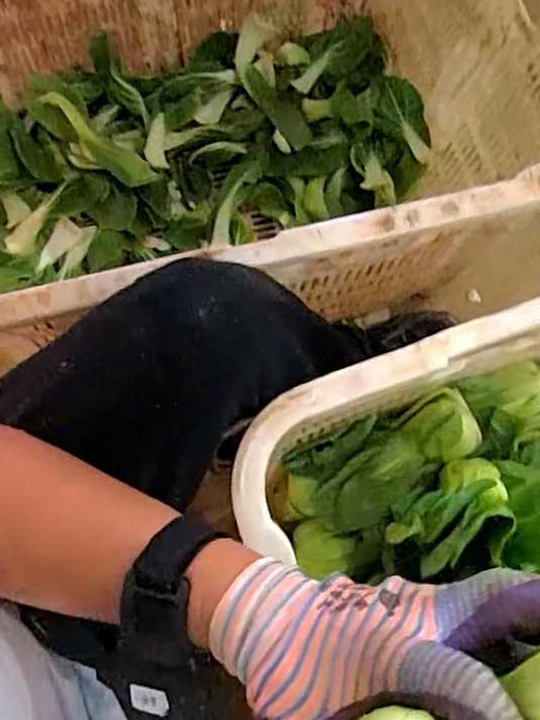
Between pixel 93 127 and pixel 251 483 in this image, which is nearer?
pixel 251 483

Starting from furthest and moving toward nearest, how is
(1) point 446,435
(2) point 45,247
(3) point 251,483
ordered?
(2) point 45,247, (1) point 446,435, (3) point 251,483

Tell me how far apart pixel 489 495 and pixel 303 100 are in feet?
1.859

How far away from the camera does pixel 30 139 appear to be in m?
0.801

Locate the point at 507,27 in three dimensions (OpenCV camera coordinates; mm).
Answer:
(233, -329, 635)

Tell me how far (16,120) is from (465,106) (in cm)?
54.6

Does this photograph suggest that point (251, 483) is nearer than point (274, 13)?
Yes

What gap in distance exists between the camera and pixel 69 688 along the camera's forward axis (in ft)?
1.199

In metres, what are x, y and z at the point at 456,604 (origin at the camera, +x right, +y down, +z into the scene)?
(0.075, 0.099, 0.261)

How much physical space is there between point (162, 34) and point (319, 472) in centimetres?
60.0

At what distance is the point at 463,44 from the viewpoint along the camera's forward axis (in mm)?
728

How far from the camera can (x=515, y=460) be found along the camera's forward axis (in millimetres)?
579

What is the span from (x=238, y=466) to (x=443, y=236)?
29.0 centimetres

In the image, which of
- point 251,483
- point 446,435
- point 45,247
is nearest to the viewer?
point 251,483

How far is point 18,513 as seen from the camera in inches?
13.27

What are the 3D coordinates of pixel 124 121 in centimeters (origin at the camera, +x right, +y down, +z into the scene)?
(-19.0, -31.0, 82.0)

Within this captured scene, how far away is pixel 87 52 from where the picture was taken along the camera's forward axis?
81.1 cm

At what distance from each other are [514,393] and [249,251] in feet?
0.998

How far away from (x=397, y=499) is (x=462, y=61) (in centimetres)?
49.4

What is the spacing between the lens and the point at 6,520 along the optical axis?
13.21 inches

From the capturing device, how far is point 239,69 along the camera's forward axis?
86.1cm

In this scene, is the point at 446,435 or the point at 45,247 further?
the point at 45,247

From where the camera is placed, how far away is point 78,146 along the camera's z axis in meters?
0.808
